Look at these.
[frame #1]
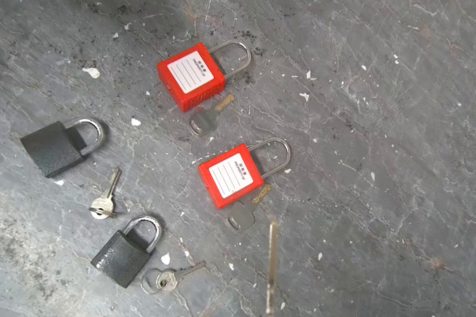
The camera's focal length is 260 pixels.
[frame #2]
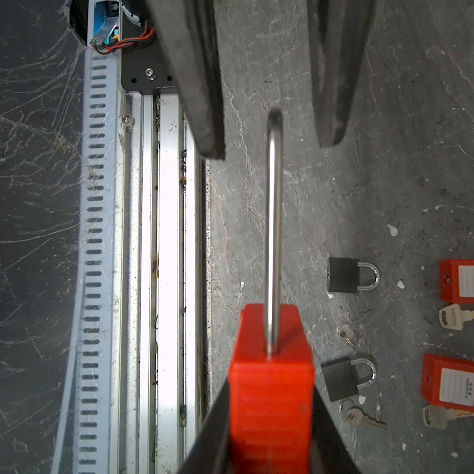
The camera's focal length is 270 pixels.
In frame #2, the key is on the right.
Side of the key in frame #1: left.
